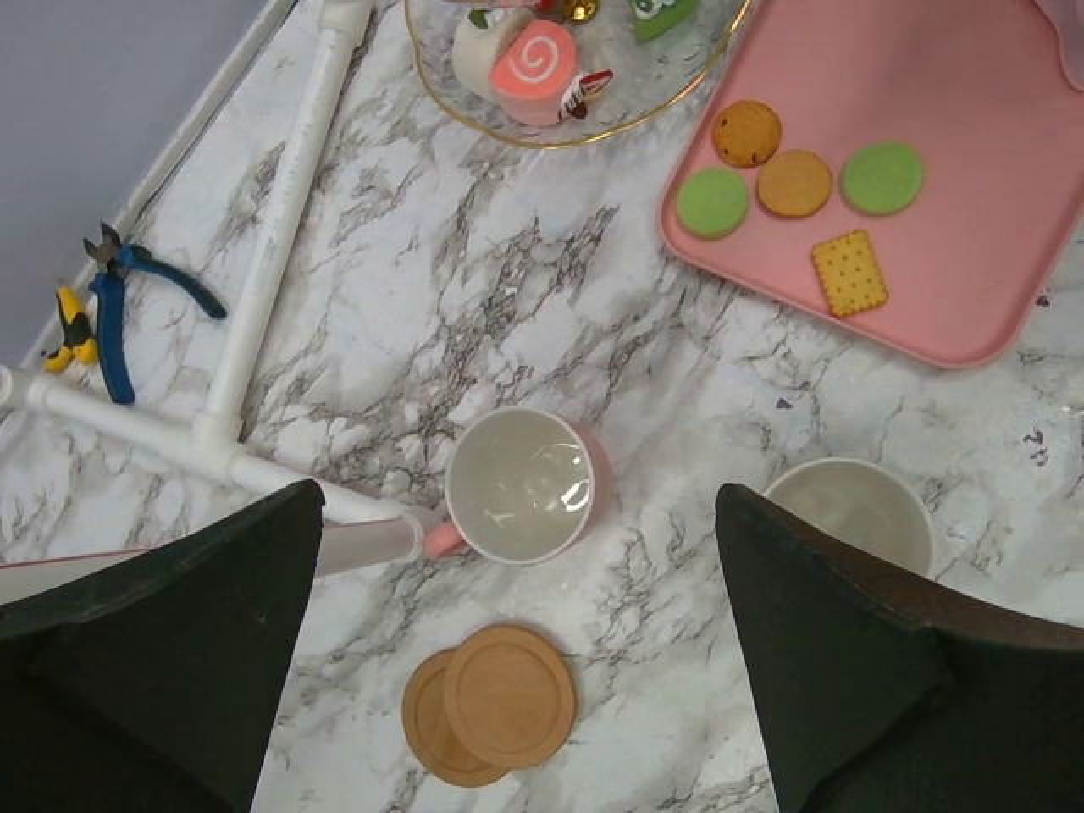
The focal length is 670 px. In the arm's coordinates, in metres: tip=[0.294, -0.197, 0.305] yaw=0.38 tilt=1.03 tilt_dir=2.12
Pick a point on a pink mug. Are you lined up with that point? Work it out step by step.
Pink mug: at (529, 481)
Where the gripper would land if it went straight down: (657, 499)
Offset right in the picture ≈ -0.081 m
Offset up in the picture ≈ 0.012 m
Picture right, in the arm's axes = (cos(yaw), sin(yaw)) = (cos(0.38), sin(0.38)) = (0.929, 0.371)
Picture up, in the arm's axes = (-sin(yaw), cos(yaw)) = (-0.371, 0.929)
Move = offset right × picture right + offset up × picture up = -0.081 × (0.929, 0.371) + 0.012 × (-0.371, 0.929) = (-0.080, -0.019) m
Goal = tip + move = (0.294, -0.197) + (-0.080, -0.019) = (0.214, -0.216) m
Distance to move = √((-0.080)² + (-0.019)²) = 0.082 m
Lined up (within 0.02 m)? 0.082 ≥ 0.02, so no
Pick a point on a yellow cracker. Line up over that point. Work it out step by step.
Yellow cracker: at (844, 261)
Where the gripper would land if it went straight down: (657, 499)
Offset right in the picture ≈ 0.117 m
Offset up in the picture ≈ 0.142 m
Picture right, in the arm's axes = (cos(yaw), sin(yaw)) = (cos(0.38), sin(0.38)) = (0.929, 0.371)
Picture up, in the arm's axes = (-sin(yaw), cos(yaw)) = (-0.371, 0.929)
Move = offset right × picture right + offset up × picture up = 0.117 × (0.929, 0.371) + 0.142 × (-0.371, 0.929) = (0.056, 0.175) m
Goal = tip + move = (0.294, -0.197) + (0.056, 0.175) = (0.350, -0.022) m
Distance to move = √(0.056² + 0.175²) = 0.184 m
Lined up before moving (within 0.02 m)? 0.184 ≥ 0.02, so no
